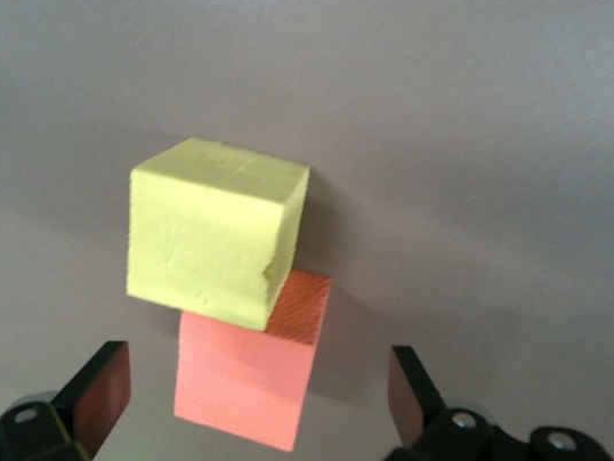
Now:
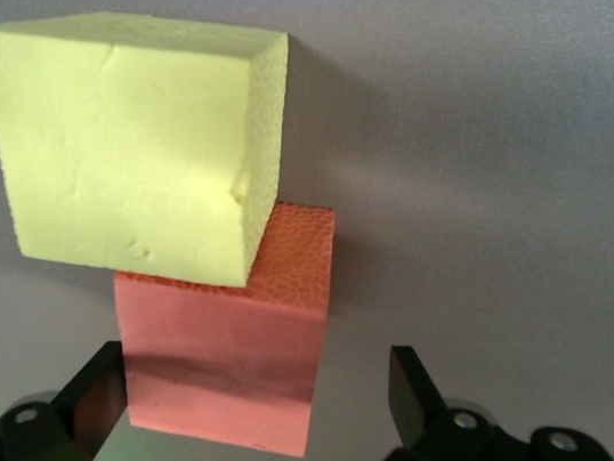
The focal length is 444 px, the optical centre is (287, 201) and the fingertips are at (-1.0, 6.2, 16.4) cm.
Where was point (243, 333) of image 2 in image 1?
[259, 358]
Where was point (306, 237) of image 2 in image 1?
[308, 296]
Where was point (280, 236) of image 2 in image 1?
[290, 294]
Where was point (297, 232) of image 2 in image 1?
[302, 292]
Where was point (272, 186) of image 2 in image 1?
[289, 264]
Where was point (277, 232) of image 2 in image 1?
[289, 290]
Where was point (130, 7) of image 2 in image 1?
[211, 135]
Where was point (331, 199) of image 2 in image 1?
[330, 269]
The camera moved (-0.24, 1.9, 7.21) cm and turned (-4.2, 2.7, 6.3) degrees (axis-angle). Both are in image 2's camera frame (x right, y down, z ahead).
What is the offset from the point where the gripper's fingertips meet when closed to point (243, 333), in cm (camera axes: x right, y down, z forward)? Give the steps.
In image 1: (259, 358)
Lens distortion: small
Without the rotation = (259, 358) rotated by (4.2, -2.7, -6.3) degrees = (254, 326)
Parallax in x = 254 − 243 = 11 px
Pixels from centre = 254 − 287 = -33 px
Depth = (focal length × move right − pixels from centre × move ahead) / parallax = (444 × (-0.24) − (-33) × 7.21) / 11 = (-106.56 − (-237.93)) / 11 = 131.37 / 11 = 11.9 cm
Right of the camera = (x − centre x) × depth / focal length = (243 − 287) × 11.9 / 444 = -1.2 cm
Down from the camera = (y − centre y) × depth / focal length = (333 − 201) × 11.9 / 444 = 3.5 cm
From the fingertips = (right, down, depth) − fingertips = (-1.2, 3.5, 11.9) − (-1.0, 6.2, 16.4) = (-0.2, -2.7, -4.5) cm
Is that point where the fingertips would close? no
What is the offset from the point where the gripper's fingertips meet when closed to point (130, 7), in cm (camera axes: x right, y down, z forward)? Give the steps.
In image 1: (211, 135)
Lens distortion: small
Without the rotation = (211, 135) rotated by (4.2, -2.7, -6.3) degrees = (179, 111)
Parallax in y = 111 − 7 = 104 px
Pixels from centre = 111 − 201 = -90 px
Depth = (focal length × move down − pixels from centre × move ahead) / parallax = (444 × 1.9 − (-90) × 7.21) / 104 = (843.6 − (-648.9)) / 104 = 1492.5 / 104 = 14.4 cm
Right of the camera = (x − centre x) × depth / focal length = (130 − 287) × 14.4 / 444 = -5.1 cm
Down from the camera = (y − centre y) × depth / focal length = (7 − 201) × 14.4 / 444 = -6.3 cm
From the fingertips = (right, down, depth) − fingertips = (-5.1, -6.3, 14.4) − (-1.0, 6.2, 16.4) = (-4.1, -12.5, -2.0) cm
Is that point where the fingertips would close? no
